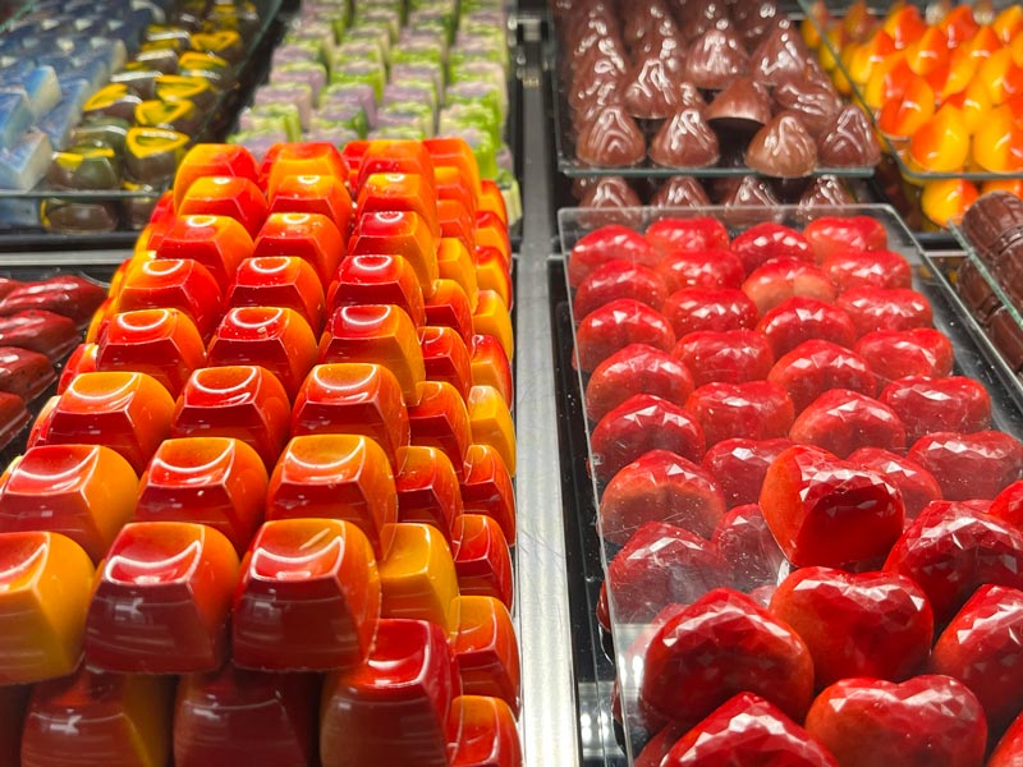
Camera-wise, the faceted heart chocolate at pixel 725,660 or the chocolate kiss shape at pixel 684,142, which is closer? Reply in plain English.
The faceted heart chocolate.
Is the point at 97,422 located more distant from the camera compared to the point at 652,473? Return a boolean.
false
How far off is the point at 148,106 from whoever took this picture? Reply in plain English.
Somewhere near 583 mm.
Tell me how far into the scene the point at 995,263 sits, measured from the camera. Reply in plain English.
It's about 475 mm away.
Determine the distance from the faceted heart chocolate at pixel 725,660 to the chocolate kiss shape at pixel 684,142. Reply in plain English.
Close to 284 mm.
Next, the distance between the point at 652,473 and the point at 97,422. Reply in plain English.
Roughly 133 mm in a straight line.
